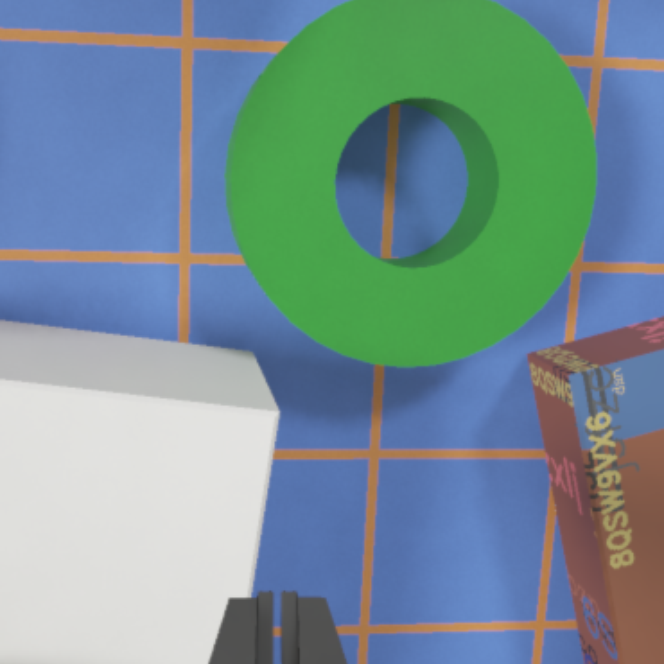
What move in the gripper's own frame would carry the fingertips to the roll of tape @ (501, 144)?
About 43mm to the right, 39mm up and 86mm forward.

